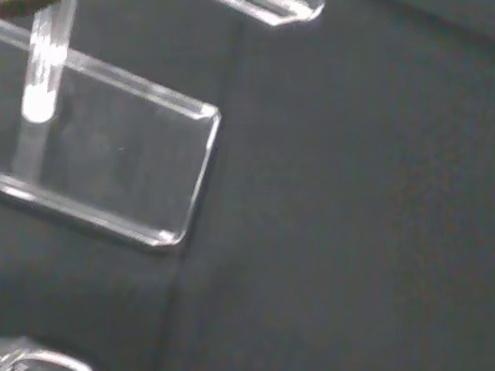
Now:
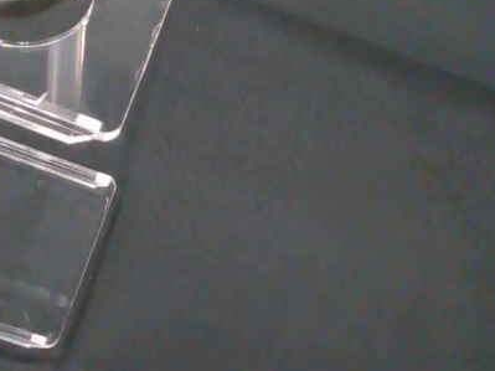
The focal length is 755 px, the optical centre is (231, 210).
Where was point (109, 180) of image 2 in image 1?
[214, 111]
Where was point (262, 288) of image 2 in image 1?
[342, 208]
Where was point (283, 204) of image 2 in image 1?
[355, 140]
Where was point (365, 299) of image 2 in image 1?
[427, 222]
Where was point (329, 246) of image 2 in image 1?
[395, 177]
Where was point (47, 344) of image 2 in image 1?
[173, 240]
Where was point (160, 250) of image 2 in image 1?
[257, 172]
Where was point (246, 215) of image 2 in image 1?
[325, 147]
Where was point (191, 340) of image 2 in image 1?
[286, 247]
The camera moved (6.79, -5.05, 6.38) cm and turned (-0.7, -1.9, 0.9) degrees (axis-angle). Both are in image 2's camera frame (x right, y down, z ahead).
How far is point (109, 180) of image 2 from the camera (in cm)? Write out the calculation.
In image 1: (214, 111)
Lens distortion: small
With the camera's turn undone = (214, 111) rotated by (0.7, 1.9, -0.9) degrees = (237, 102)
Parallax in x = 237 − 109 = 128 px
Pixels from centre = 237 − 231 = 6 px
Depth = (focal length × move right − pixels from centre × move ahead) ÷ parallax = (755 × 6.79 − 6 × 6.38) ÷ 128 = (5126.45 − 38.28) ÷ 128 = 5088.17 ÷ 128 = 39.8 cm
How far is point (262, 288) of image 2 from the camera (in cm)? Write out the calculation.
In image 1: (342, 208)
Lens distortion: small
With the camera's turn undone = (342, 208) rotated by (0.7, 1.9, -0.9) degrees = (368, 197)
Parallax in x = 368 − 262 = 106 px
Pixels from centre = 368 − 231 = 137 px
Depth = (focal length × move right − pixels from centre × move ahead) ÷ parallax = (755 × 6.79 − 137 × 6.38) ÷ 106 = (5126.45 − 874.06) ÷ 106 = 4252.39 ÷ 106 = 40.1 cm
